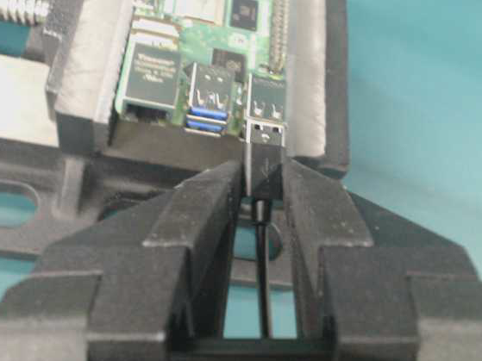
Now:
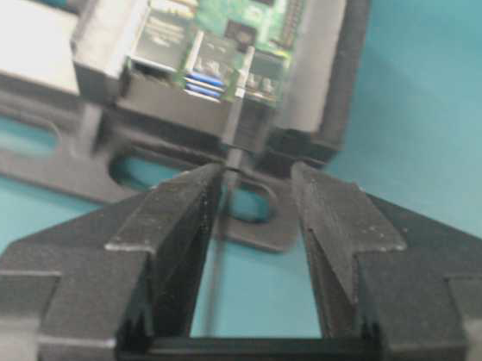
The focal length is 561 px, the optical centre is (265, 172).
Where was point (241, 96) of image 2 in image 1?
[246, 126]
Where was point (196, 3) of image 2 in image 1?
[177, 35]
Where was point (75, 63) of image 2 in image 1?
[57, 113]
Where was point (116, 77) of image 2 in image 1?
[106, 122]
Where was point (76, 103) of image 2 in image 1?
[53, 159]
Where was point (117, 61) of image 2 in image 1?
[106, 105]
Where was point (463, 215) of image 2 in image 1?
[464, 223]
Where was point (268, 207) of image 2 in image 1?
[274, 246]
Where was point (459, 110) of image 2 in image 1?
[438, 118]
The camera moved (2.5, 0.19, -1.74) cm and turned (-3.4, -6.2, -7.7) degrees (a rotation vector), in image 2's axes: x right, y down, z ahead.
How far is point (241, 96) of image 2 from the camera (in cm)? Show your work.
In image 1: (246, 126)
Lens distortion: small
Without the rotation = (246, 126) rotated by (3.4, 6.2, 7.7) degrees = (315, 94)
Shift in x = 315 - 241 = 74 px
Pixels from centre = 315 - 265 = 50 px
Depth = (focal length * move right - pixels from centre * move ahead) / shift = (561 * 2.5 - 50 * (-1.74)) / 74 = (1402.5 - (-87)) / 74 = 1489.5 / 74 = 20.1 cm
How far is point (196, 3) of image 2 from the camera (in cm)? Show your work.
In image 1: (177, 35)
Lens distortion: small
Without the rotation = (177, 35) rotated by (3.4, 6.2, 7.7) degrees = (259, -6)
Shift in x = 259 - 196 = 63 px
Pixels from centre = 259 - 265 = -6 px
Depth = (focal length * move right - pixels from centre * move ahead) / shift = (561 * 2.5 - (-6) * (-1.74)) / 63 = (1402.5 - 10.44) / 63 = 1392.06 / 63 = 22.1 cm
